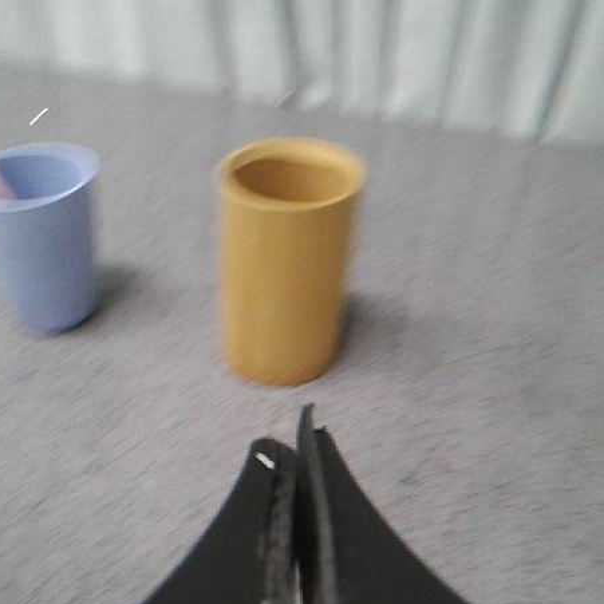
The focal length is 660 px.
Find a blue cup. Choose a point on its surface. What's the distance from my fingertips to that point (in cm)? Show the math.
Where the fingertips would meet: at (298, 486), depth ≈ 11.7 cm
Blue cup: at (34, 235), depth ≈ 40.0 cm
Ahead = object depth − fingertip depth = 40.0 − 11.7 = 28.3 cm
Right of the fingertips ≈ -15.2 cm
Down from the fingertips ≈ -7.5 cm
Total distance = √(ahead² + right² + down²) = √(28.3² + (-15.2)² + (-7.5)²) = 33.0 cm
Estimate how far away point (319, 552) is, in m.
0.079
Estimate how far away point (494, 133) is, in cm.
74.3
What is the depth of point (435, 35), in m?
0.695
